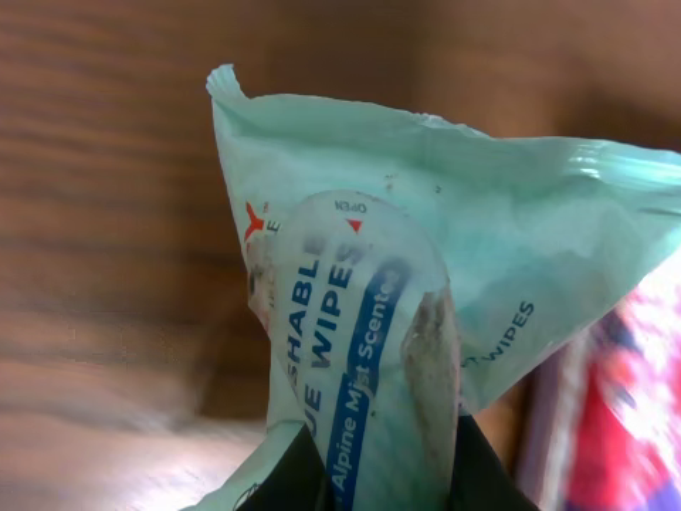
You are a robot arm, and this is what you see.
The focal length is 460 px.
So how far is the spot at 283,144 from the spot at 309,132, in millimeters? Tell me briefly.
Roughly 7 millimetres.

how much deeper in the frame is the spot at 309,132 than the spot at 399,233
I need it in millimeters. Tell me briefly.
Around 30 millimetres deeper.

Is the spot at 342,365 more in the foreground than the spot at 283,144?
yes

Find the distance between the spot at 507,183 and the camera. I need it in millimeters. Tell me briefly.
Close to 114 millimetres.

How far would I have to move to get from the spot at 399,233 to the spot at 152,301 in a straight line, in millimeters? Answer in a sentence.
It's about 80 millimetres.

